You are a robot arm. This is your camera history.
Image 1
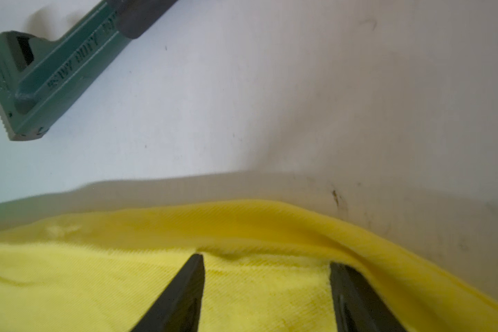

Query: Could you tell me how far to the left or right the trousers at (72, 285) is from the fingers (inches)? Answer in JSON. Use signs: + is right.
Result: {"right_in": -4.8}
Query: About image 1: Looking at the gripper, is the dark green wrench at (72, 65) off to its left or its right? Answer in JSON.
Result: {"estimate": "left"}
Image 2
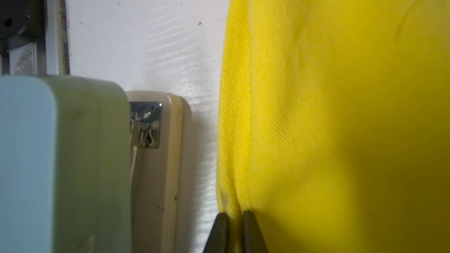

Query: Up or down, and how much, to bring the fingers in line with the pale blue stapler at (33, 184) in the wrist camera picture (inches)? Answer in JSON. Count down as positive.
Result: {"down_in": -1.9}
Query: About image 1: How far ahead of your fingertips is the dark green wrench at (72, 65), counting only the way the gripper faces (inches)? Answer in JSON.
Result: {"estimate_in": 2.9}
